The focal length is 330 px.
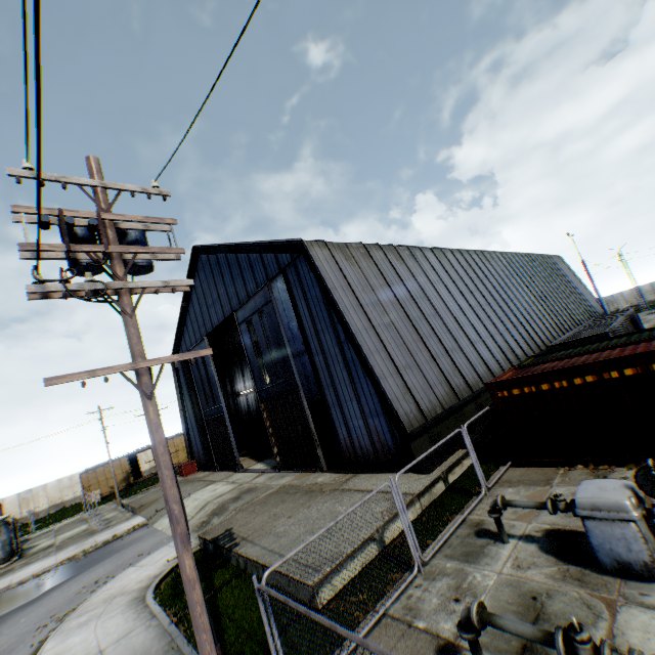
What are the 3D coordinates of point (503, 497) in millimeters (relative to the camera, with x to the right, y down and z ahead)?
(4116, 3996, 7680)

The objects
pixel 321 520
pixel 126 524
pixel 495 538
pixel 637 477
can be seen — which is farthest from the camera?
pixel 126 524

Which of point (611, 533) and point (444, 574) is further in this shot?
point (444, 574)

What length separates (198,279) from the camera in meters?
25.7

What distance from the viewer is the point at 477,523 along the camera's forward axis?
881cm

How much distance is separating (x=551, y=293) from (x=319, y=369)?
1188 inches

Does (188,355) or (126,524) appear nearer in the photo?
(188,355)

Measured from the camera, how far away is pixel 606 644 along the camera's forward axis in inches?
138

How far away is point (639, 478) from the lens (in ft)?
18.8

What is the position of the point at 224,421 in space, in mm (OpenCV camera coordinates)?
(-7915, 7207, 25203)

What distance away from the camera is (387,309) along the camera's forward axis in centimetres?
1619

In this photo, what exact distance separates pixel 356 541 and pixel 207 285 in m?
20.6

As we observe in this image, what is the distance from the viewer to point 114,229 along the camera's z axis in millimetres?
5719

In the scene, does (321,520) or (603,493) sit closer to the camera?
(603,493)

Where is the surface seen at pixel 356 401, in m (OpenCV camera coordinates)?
(1.31, 3.32, 14.66)

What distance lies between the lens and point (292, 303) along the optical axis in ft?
55.4

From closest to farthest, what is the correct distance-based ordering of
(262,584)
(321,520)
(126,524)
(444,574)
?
(262,584) < (444,574) < (321,520) < (126,524)

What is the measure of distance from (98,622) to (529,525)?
12932 millimetres

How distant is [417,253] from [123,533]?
25556 mm

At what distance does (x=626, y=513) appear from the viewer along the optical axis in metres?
5.63

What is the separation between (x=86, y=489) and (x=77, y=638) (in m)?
35.6

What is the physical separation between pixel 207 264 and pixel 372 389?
16.5 meters

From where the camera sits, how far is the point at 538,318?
27656mm
